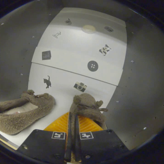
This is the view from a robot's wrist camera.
Question: Is it more than 40 cm from the camera to the black cat at (x=47, y=82)? (yes/no)
Answer: no

Question: How far back from the lens is the cabinet floor at (x=61, y=100)? I need it in centimetres. A rough figure will do. Number only.
Answer: 27

Question: Distance of the round button at (x=92, y=66) from the lens? I need it in centimetres. A rough figure will do. Number only.
Answer: 25

